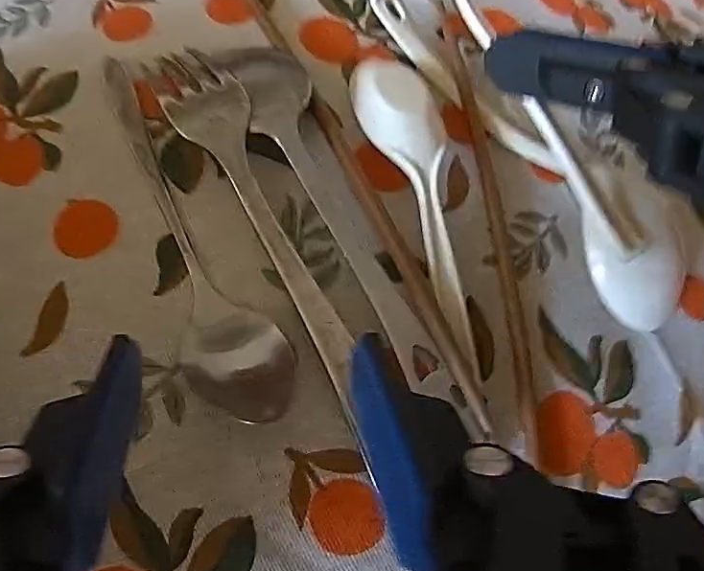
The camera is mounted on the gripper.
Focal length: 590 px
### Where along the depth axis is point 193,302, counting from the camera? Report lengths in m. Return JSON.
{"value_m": 0.167}

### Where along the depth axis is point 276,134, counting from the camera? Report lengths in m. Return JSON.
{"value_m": 0.181}

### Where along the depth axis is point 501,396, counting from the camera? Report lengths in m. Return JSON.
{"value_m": 0.177}

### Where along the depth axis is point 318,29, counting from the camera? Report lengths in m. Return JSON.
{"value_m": 0.222}

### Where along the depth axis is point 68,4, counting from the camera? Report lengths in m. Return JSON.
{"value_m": 0.202}

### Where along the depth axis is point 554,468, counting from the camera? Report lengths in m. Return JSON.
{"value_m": 0.171}

